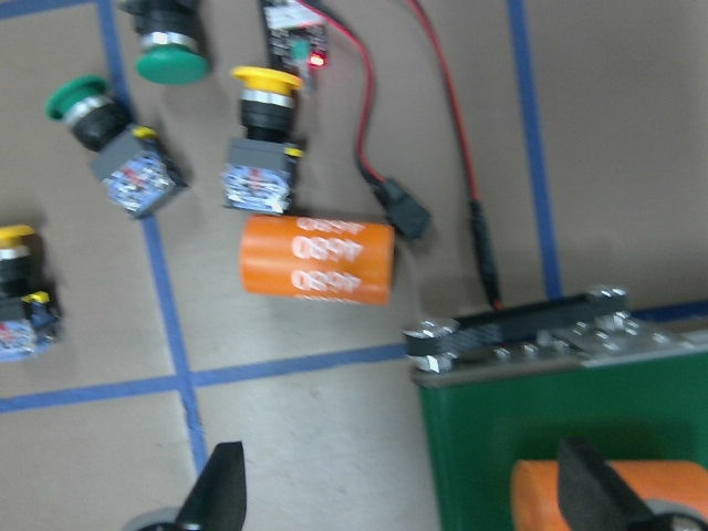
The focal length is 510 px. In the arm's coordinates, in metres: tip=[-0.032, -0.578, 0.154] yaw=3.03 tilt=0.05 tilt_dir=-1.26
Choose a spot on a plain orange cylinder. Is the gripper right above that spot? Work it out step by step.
Plain orange cylinder: at (675, 481)
Where the gripper would land: (384, 342)
Error right in the image ≈ 0.128 m
Error up in the image ≈ -0.047 m
Image right, in the arm's axes = (cos(yaw), sin(yaw)) = (cos(3.03), sin(3.03)) = (-0.994, 0.111)
Image up, in the arm's axes = (-sin(yaw), cos(yaw)) = (-0.111, -0.994)
Move = error right × image right + error up × image up = 0.128 × (-0.994, 0.111) + (-0.047) × (-0.111, -0.994) = (-0.122, 0.061) m
Target = tip + move = (-0.032, -0.578) + (-0.122, 0.061) = (-0.154, -0.517) m
Length of the move = √((-0.122)² + 0.061²) = 0.136 m
Lined up (within 0.02 m)? 0.136 ≥ 0.02, so no
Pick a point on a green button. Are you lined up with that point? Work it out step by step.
Green button: at (168, 65)
Where the gripper would land: (384, 342)
Error right in the image ≈ -0.114 m
Error up in the image ≈ 0.161 m
Image right, in the arm's axes = (cos(yaw), sin(yaw)) = (cos(3.03), sin(3.03)) = (-0.994, 0.111)
Image up, in the arm's axes = (-sin(yaw), cos(yaw)) = (-0.111, -0.994)
Move = error right × image right + error up × image up = -0.114 × (-0.994, 0.111) + 0.161 × (-0.111, -0.994) = (0.095, -0.173) m
Target = tip + move = (-0.032, -0.578) + (0.095, -0.173) = (0.063, -0.751) m
Length of the move = √(0.095² + (-0.173)²) = 0.197 m
Lined up (within 0.02 m)? 0.197 ≥ 0.02, so no
